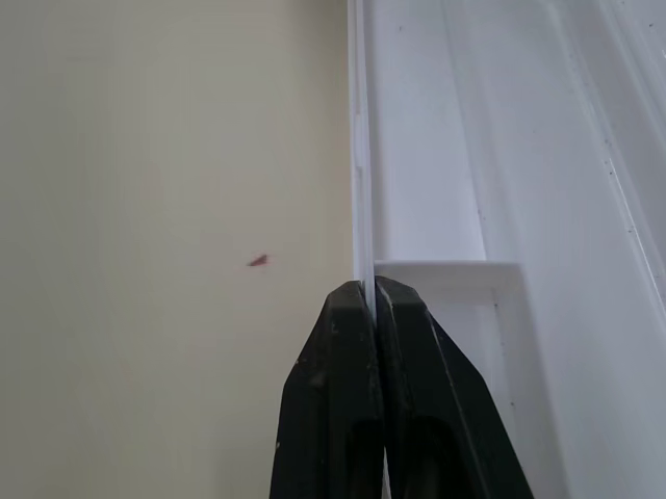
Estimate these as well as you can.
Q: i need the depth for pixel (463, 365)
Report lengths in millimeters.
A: ~68 millimeters
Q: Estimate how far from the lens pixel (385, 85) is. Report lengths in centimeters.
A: ~15 centimeters
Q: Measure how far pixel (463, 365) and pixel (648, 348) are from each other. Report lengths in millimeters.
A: ~76 millimeters
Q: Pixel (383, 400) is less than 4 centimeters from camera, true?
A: No
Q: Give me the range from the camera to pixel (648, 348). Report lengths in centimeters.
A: ~11 centimeters
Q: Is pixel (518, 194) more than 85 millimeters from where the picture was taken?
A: Yes
